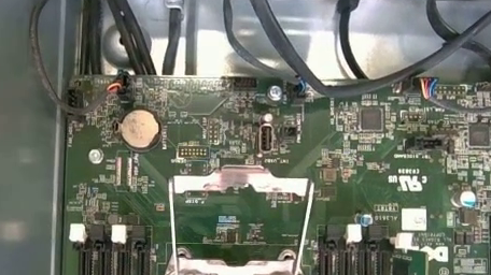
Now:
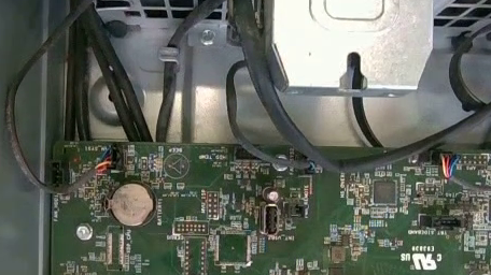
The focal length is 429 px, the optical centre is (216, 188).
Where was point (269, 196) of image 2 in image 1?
[265, 118]
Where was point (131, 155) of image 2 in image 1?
[140, 87]
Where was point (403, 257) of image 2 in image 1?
[390, 179]
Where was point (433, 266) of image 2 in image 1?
[419, 188]
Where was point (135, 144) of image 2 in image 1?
[143, 77]
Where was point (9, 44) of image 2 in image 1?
out of view
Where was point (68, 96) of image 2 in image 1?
[83, 39]
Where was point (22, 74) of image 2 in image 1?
[44, 0]
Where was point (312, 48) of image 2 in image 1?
out of view
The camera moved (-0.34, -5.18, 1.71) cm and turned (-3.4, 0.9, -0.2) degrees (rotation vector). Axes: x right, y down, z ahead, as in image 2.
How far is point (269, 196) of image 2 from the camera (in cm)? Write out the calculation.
Match in image 1: (265, 118)
Lens distortion: small
Corrected for the turn = (265, 118) rotated by (3.4, -0.9, 0.2) degrees = (259, 92)
Shift in y = 92 - 196 = -104 px
Pixels from centre = 92 - 188 = -96 px
Depth = (focal length · move down - pixels from centre · move ahead) / shift = (429 · (-5.18) - (-96) · 1.71) / (-104) = (-2222.22 - (-164.16)) / (-104) = -2058.06 / (-104) = 19.8 cm
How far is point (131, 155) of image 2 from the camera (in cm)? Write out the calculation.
Match in image 1: (140, 87)
Lens distortion: small
Corrected for the turn = (140, 87) rotated by (3.4, -0.9, 0.2) degrees = (132, 59)
Shift in y = 59 - 155 = -96 px
Pixels from centre = 59 - 188 = -129 px
Depth = (focal length · move down - pixels from centre · move ahead) / shift = (429 · (-5.18) - (-129) · 1.71) / (-96) = (-2222.22 - (-220.59)) / (-96) = -2001.63 / (-96) = 20.9 cm
